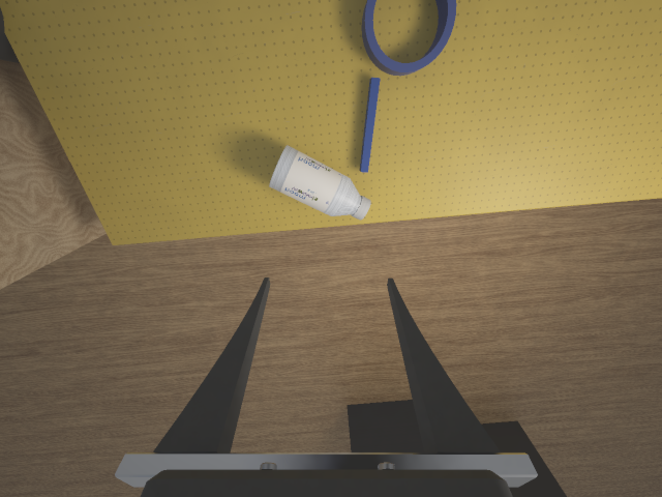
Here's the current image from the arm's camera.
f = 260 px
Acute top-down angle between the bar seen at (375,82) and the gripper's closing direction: 87 degrees
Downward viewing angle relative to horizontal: 64 degrees
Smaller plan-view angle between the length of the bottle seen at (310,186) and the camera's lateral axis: 27 degrees
